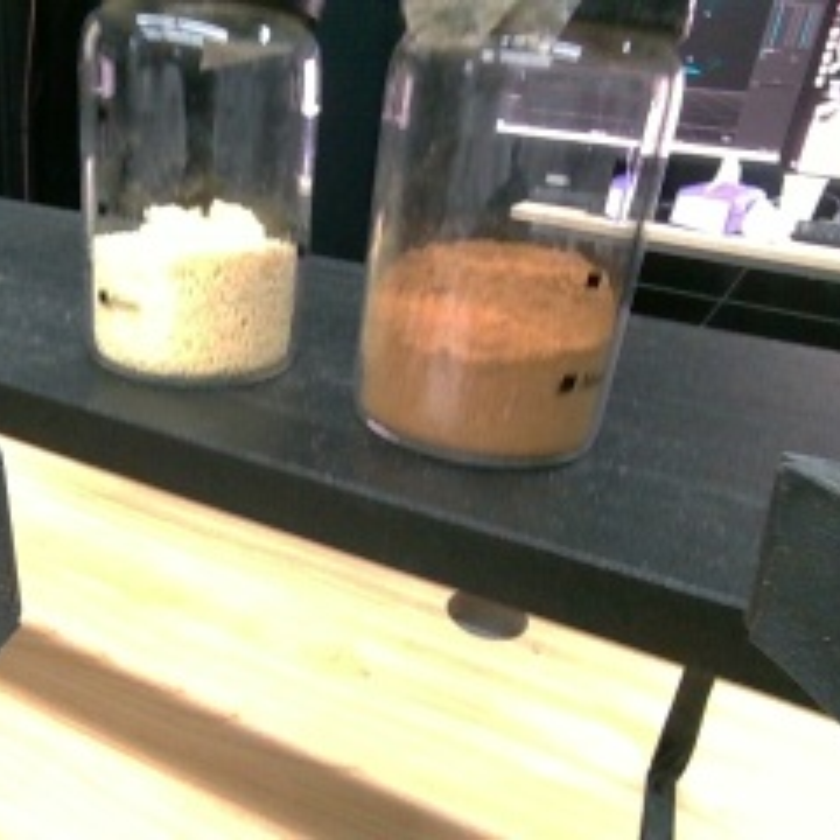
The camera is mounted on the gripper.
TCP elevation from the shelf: 2.0 cm
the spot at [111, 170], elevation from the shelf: 5.0 cm
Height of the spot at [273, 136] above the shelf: 6.1 cm
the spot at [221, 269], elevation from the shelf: 3.0 cm
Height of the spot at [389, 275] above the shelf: 3.6 cm
